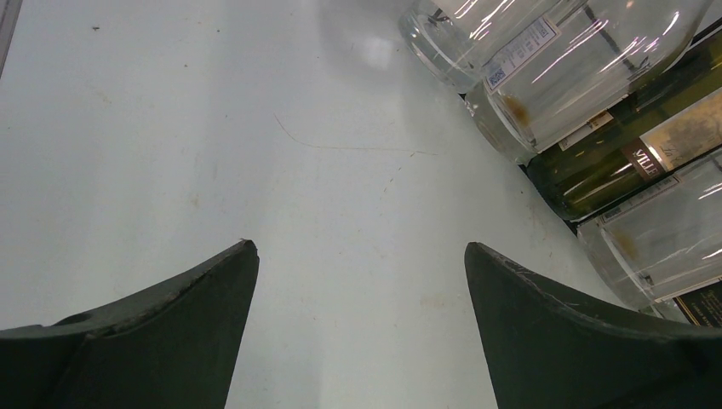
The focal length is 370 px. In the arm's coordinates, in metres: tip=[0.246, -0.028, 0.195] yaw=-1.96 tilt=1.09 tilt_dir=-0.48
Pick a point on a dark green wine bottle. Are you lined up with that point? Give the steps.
Dark green wine bottle: pixel (657, 129)
Where the gripper would land if lowered straight down: (325, 264)
Offset right in the picture ≈ 0.245 m
Offset up in the picture ≈ 0.097 m
Picture right, in the arm's axes = (cos(yaw), sin(yaw)) = (cos(-1.96), sin(-1.96)) = (-0.379, -0.925)
Picture up, in the arm's axes = (-sin(yaw), cos(yaw)) = (0.925, -0.379)
Move = offset right × picture right + offset up × picture up = 0.245 × (-0.379, -0.925) + 0.097 × (0.925, -0.379) = (-0.003, -0.263) m
Target = tip + move = (0.246, -0.028) + (-0.003, -0.263) = (0.243, -0.291) m
Length of the move = √((-0.003)² + (-0.263)²) = 0.263 m
Lined up (within 0.02 m)? 0.263 ≥ 0.02, so no
